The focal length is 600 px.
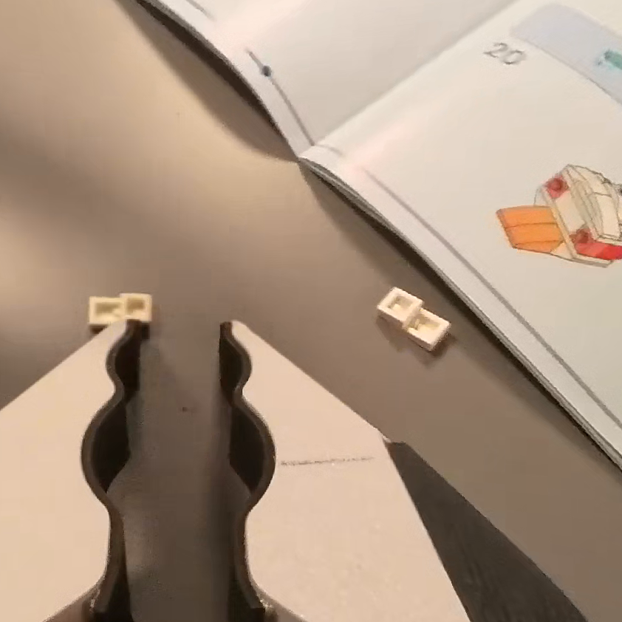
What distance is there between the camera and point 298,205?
0.175 m

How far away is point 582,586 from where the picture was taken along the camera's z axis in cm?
14.3

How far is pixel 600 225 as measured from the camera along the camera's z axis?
17.5 cm

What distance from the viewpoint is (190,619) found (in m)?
0.126

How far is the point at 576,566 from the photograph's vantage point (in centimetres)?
14.5

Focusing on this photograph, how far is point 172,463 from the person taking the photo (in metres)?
0.140

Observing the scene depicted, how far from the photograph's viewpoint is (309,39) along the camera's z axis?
0.188m
